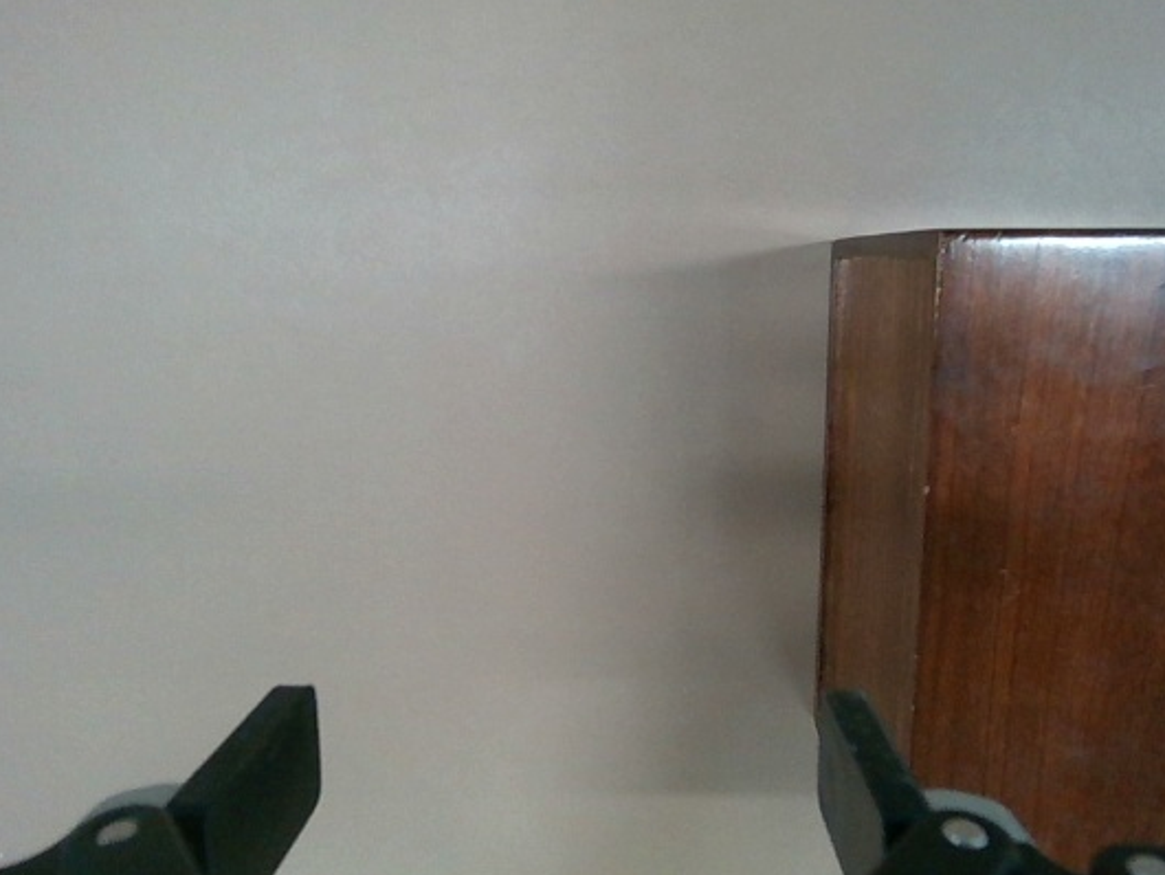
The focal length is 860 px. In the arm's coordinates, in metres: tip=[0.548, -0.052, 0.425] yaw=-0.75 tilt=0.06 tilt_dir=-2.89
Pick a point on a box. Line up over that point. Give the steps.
Box: pixel (1100, 537)
Where the gripper would land: (627, 416)
Offset right in the image ≈ 0.217 m
Offset up in the image ≈ -0.029 m
Image right, in the arm's axes = (cos(yaw), sin(yaw)) = (cos(-0.75), sin(-0.75)) = (0.732, -0.682)
Image up, in the arm's axes = (-sin(yaw), cos(yaw)) = (0.682, 0.732)
Move = offset right * image right + offset up * image up = 0.217 * (0.732, -0.682) + (-0.029) * (0.682, 0.732) = (0.139, -0.169) m
New position = tip + move = (0.548, -0.052) + (0.139, -0.169) = (0.687, -0.221) m
Length of the move = sqrt(0.139^2 + (-0.169)^2) = 0.219 m
Lined up before moving (within 0.02 m)? 0.219 >= 0.02, so no
